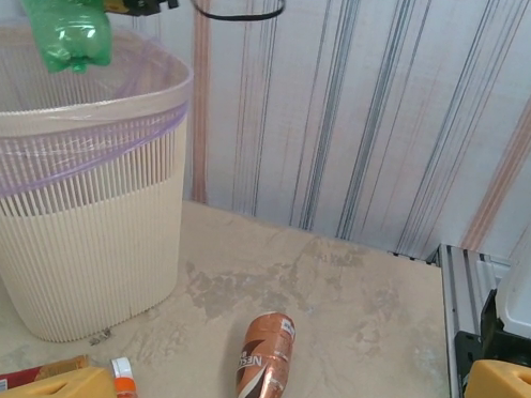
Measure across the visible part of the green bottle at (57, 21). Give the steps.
Physical size ≈ 5.4 cm
Edge pixels: (32, 28), (103, 9)
Size in pixels = sqrt((103 - 32)^2 + (28 - 9)^2) = 73 px
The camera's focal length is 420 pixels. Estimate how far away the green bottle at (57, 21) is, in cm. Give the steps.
Depth = focal length * physical size / size in pixels = 420 * 5.4 / 73 = 31.1 cm
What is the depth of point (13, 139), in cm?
32.2
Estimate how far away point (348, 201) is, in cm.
76.7
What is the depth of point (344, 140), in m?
0.705
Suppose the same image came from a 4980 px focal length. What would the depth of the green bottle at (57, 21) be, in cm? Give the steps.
Depth = focal length * physical size / size in pixels = 4980 * 5.4 / 73 = 368.4 cm
